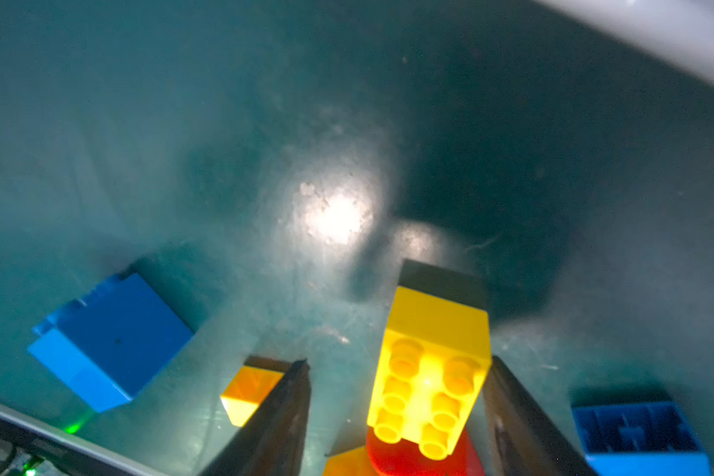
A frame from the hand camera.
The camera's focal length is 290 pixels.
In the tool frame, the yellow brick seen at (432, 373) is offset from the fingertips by 0.013 m right, 0.011 m up and 0.004 m back.
